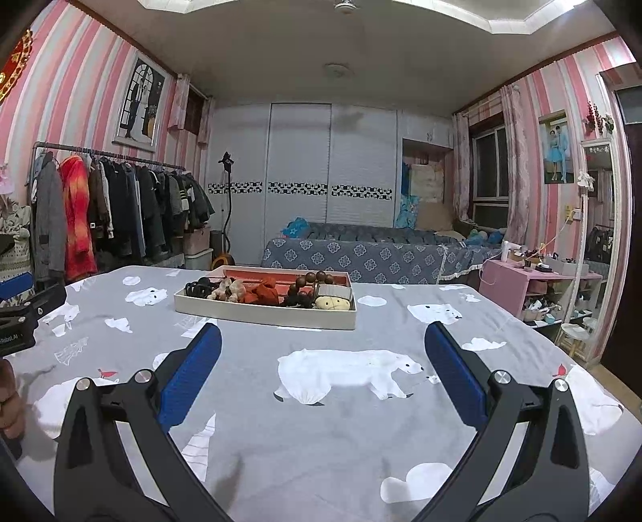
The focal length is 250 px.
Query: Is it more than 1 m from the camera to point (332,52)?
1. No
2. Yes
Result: 2.
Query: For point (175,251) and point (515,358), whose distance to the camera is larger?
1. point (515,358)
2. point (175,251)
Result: 2.
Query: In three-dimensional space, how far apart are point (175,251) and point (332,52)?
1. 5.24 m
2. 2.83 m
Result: 2.
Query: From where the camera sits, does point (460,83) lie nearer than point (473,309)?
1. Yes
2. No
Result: 2.
